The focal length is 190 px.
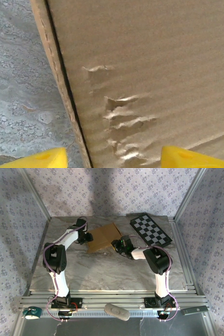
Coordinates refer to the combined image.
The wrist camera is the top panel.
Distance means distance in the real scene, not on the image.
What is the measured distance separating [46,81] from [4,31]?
44 mm

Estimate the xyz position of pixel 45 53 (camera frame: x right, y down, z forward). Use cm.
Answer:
(-4.9, -2.2, 13.9)

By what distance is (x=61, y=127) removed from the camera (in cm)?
14.9

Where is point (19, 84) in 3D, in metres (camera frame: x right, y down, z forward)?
(-0.067, 0.001, 0.138)

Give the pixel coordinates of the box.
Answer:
(171, 66)

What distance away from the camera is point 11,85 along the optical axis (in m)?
0.14

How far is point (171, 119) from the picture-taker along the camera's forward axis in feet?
0.57

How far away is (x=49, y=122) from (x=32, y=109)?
0.052ft

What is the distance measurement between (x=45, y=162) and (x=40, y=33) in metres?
0.09

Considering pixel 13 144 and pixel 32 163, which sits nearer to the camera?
pixel 32 163

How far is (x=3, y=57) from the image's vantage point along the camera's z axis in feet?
0.43

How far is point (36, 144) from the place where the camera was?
0.15 m

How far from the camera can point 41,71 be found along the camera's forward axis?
140mm

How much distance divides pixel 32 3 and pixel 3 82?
0.195 feet

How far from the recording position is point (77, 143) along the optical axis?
150 mm

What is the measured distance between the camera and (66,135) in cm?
15.1

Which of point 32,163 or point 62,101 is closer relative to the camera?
point 32,163
